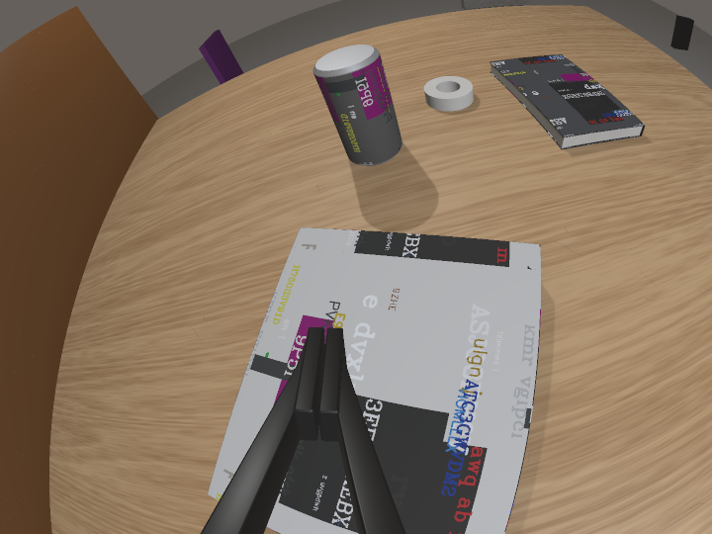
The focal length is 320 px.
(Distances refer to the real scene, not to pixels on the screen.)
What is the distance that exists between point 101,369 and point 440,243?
43.1 centimetres

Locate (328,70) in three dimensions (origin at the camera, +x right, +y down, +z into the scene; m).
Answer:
(-0.024, -0.174, 0.249)

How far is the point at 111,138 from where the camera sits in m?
0.544

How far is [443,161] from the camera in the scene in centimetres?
32.0

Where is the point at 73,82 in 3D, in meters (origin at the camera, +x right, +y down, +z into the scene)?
(-0.605, -0.395, 0.418)

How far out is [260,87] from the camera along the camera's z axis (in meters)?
0.570

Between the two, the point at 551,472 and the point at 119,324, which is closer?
the point at 551,472

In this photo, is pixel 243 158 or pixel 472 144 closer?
pixel 472 144

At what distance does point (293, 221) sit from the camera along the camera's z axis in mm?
336

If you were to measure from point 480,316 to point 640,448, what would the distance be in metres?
0.166

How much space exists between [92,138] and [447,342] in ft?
2.484

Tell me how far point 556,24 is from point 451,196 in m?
0.584

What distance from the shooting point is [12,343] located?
26.9cm

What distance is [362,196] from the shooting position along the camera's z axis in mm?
326

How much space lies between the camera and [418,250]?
0.760 ft

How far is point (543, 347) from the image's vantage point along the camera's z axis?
203mm

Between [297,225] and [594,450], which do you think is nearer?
[594,450]
